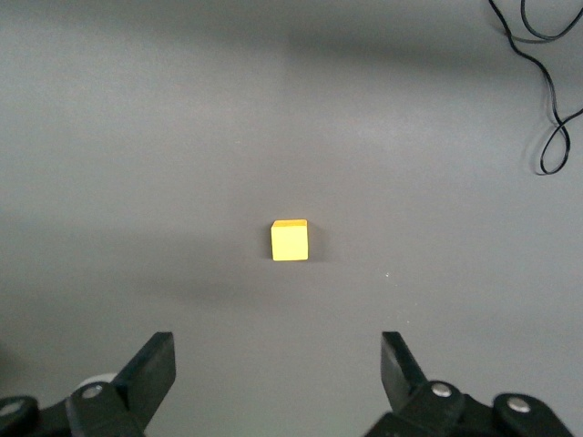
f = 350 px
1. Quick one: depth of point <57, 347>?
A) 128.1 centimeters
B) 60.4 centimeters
B)
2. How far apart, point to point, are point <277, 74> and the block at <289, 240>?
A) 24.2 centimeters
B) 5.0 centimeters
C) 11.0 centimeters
A)
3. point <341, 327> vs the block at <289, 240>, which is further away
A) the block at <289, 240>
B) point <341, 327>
B)
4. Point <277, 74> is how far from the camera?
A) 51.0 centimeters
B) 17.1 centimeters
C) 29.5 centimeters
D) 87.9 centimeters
A)
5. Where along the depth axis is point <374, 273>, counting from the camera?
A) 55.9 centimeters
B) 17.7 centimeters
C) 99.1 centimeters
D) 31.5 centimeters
A)
